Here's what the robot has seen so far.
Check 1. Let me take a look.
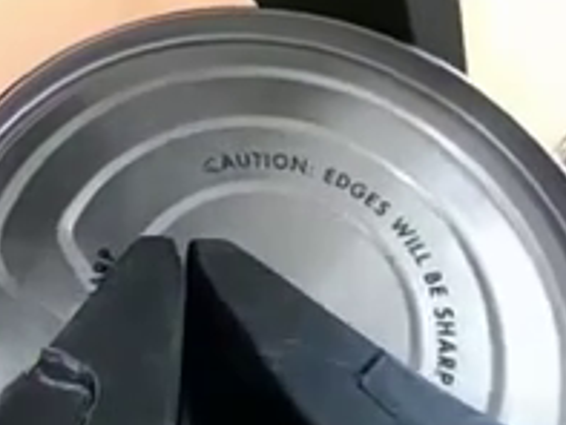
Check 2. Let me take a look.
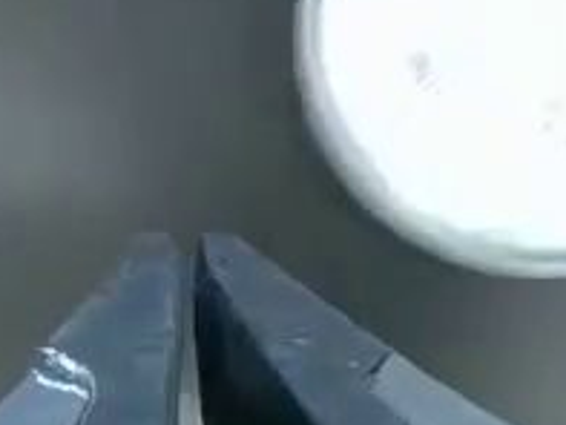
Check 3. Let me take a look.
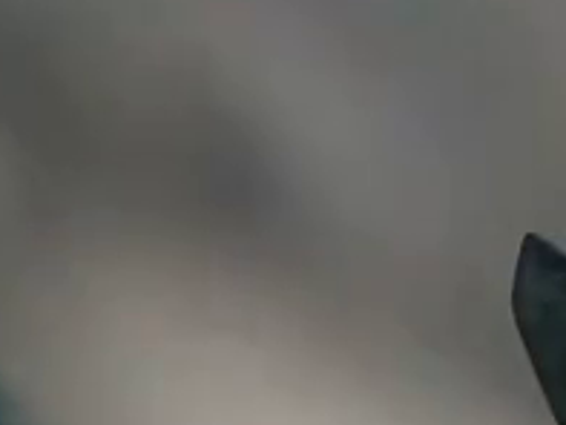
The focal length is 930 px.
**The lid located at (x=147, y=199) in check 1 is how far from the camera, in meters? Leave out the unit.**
0.117

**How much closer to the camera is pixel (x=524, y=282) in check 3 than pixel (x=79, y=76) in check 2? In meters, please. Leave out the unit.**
0.095

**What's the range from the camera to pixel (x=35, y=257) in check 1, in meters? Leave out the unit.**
0.114

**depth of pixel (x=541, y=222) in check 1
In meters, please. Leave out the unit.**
0.124

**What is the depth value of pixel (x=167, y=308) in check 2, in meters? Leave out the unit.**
0.085

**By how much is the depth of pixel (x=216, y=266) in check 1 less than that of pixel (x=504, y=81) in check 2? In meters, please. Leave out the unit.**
0.115

